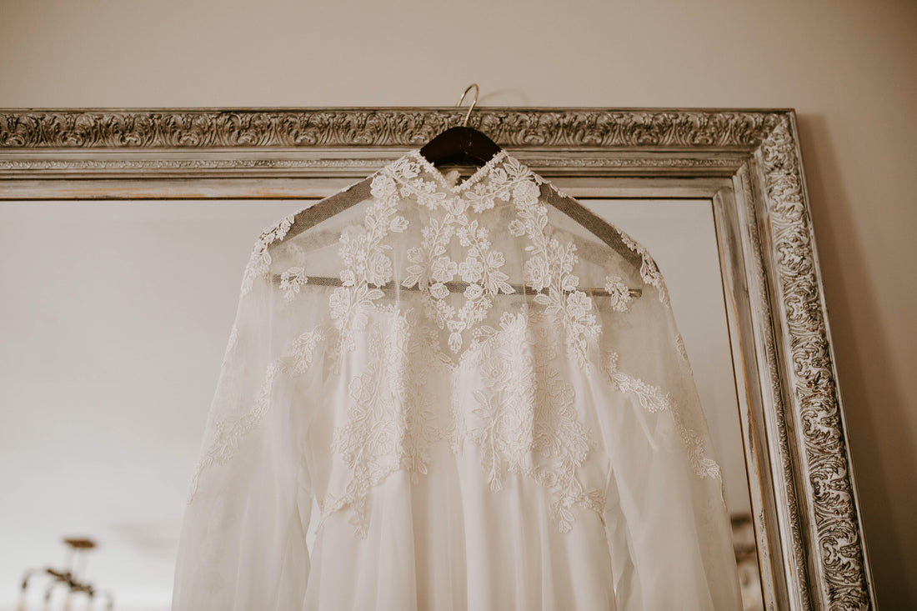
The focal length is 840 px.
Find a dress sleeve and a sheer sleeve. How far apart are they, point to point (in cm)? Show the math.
Dress sleeve: pixel (658, 461), depth ~ 94.2 cm
Sheer sleeve: pixel (253, 463), depth ~ 92.1 cm
Offset across the image ~ 45.2 cm
Depth offset = 94.2 - 92.1 = 2.1 cm
Total distance = sqrt(offset across the image**2 + depth offset**2) = sqrt(45.2**2 + 2.1**2) = 45.2 cm
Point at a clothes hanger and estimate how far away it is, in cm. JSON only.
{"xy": [462, 154], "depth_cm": 102.9}
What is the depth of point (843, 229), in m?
1.212
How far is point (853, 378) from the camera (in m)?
1.152
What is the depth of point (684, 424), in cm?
98.1
